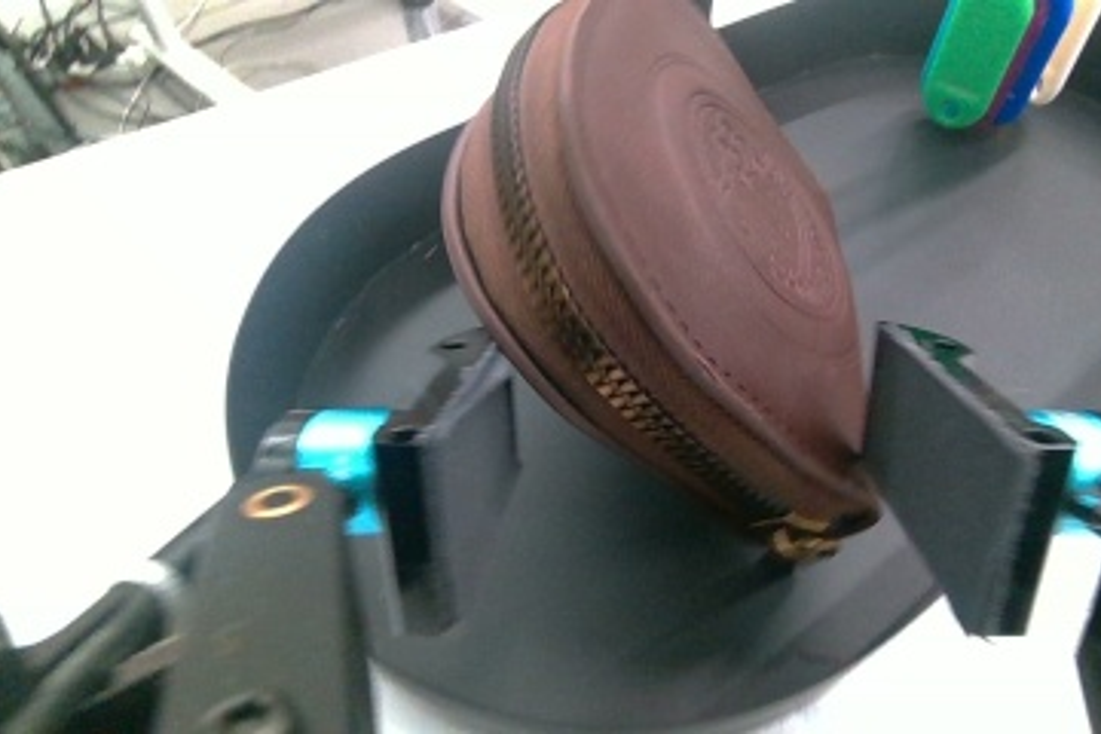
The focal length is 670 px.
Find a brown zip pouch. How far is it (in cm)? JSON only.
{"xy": [640, 224], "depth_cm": 8.0}
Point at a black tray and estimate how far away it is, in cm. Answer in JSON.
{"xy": [1062, 237], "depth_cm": 19.9}
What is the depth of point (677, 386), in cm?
8.1
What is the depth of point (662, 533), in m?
0.139
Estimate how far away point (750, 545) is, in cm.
13.9
